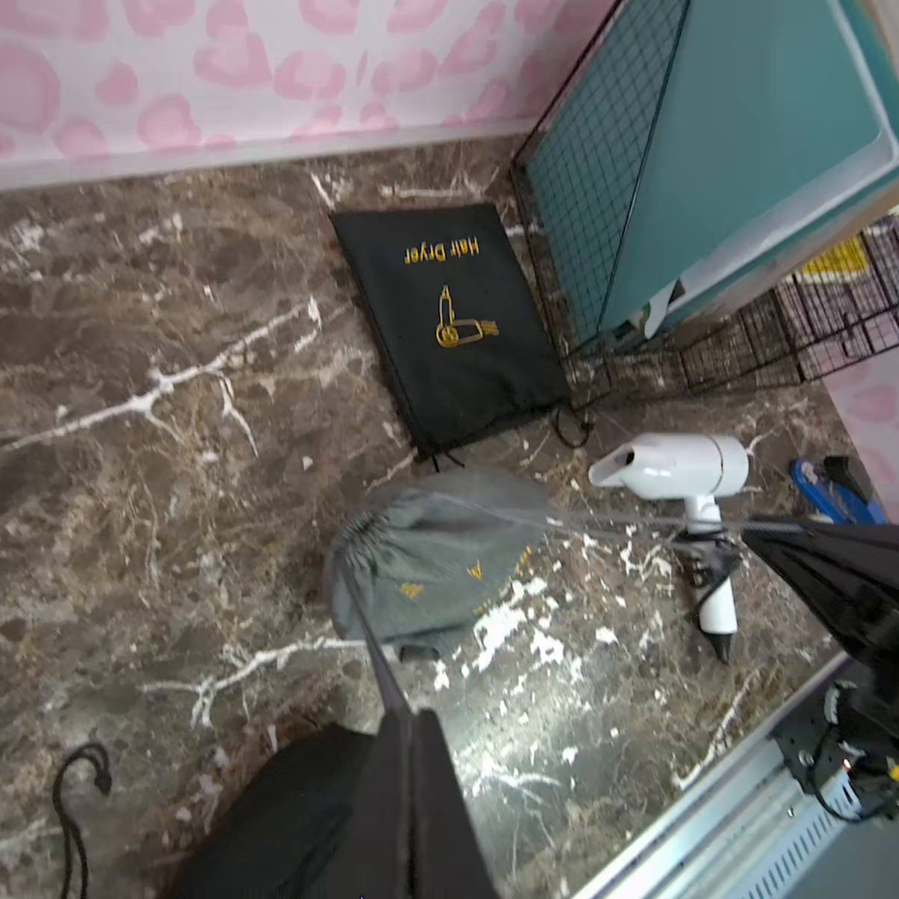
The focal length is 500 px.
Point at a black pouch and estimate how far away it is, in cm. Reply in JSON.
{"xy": [472, 363], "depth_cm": 52.5}
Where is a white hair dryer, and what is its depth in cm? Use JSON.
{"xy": [667, 466], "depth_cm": 50.6}
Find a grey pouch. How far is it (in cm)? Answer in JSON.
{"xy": [402, 554], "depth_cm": 31.2}
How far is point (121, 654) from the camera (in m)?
0.373
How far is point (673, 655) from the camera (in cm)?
53.2
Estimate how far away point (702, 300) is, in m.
0.483
